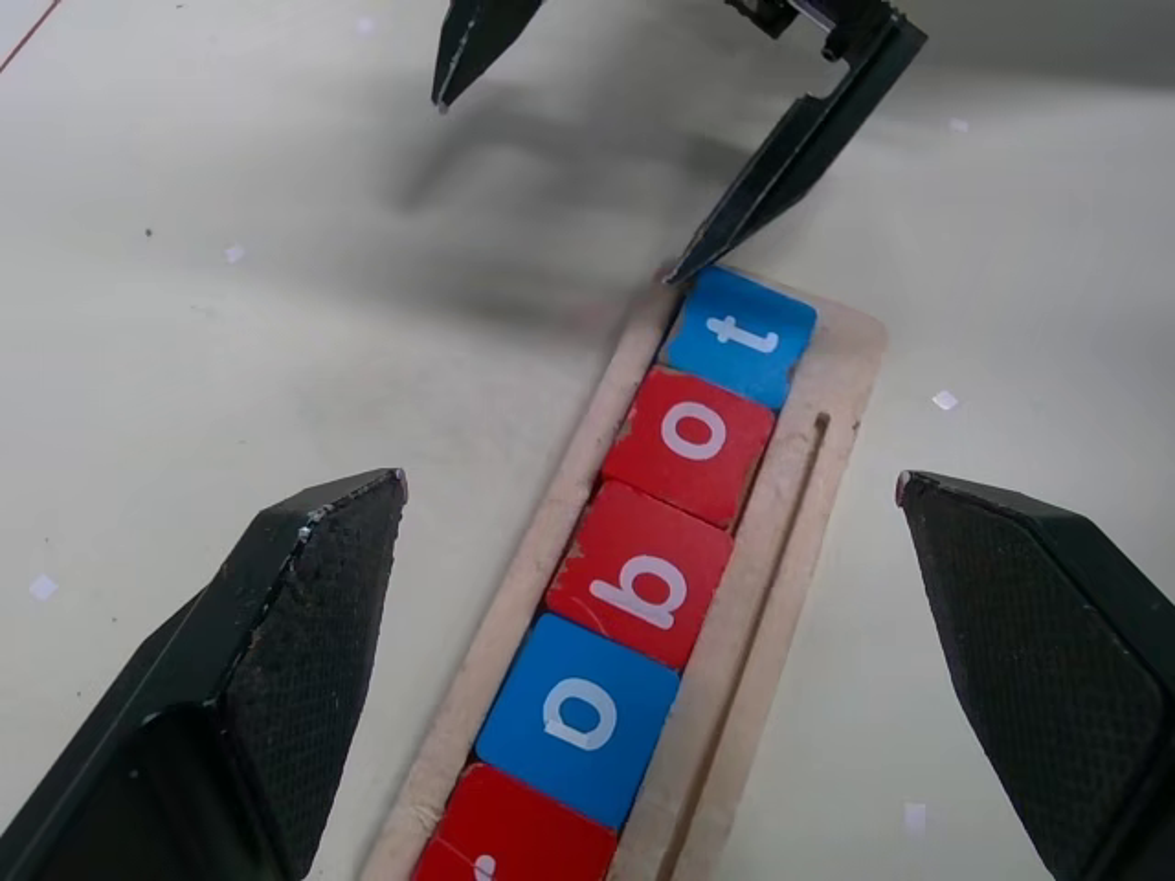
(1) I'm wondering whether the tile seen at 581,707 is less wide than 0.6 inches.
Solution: nope
